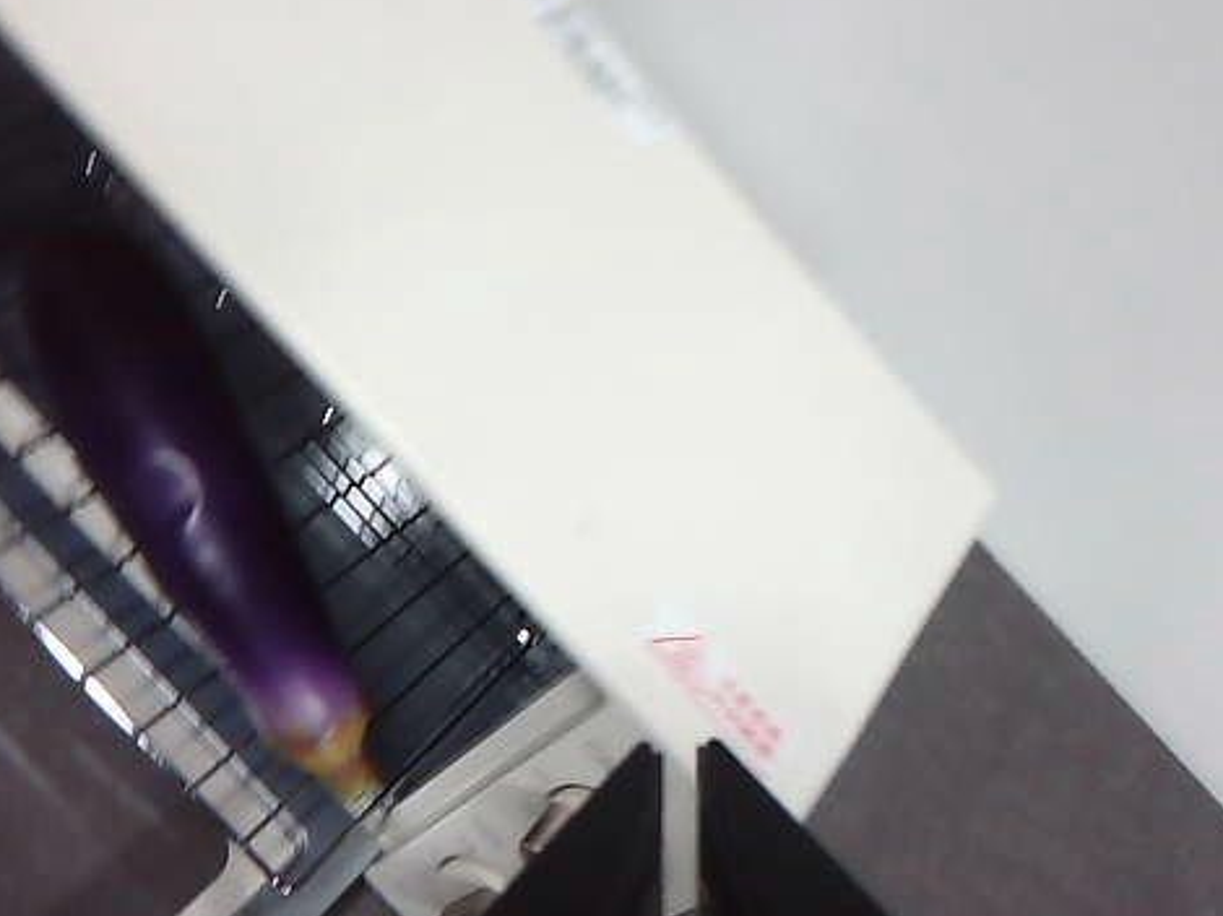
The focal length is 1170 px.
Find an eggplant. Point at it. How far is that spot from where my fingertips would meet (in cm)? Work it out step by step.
Where the fingertips would meet: at (682, 777), depth ≈ 12.3 cm
Eggplant: at (147, 415), depth ≈ 35.7 cm
Forward = object depth − fingertip depth = 35.7 − 12.3 = 23.4 cm
Right of the fingertips ≈ -16.1 cm
Down from the fingertips ≈ -5.4 cm
Total distance = √(forward² + right² + down²) = √(23.4² + (-16.1)² + (-5.4)²) = 28.9 cm
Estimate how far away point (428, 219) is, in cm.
34.5
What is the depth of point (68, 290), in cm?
36.7
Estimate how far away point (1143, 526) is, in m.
0.74
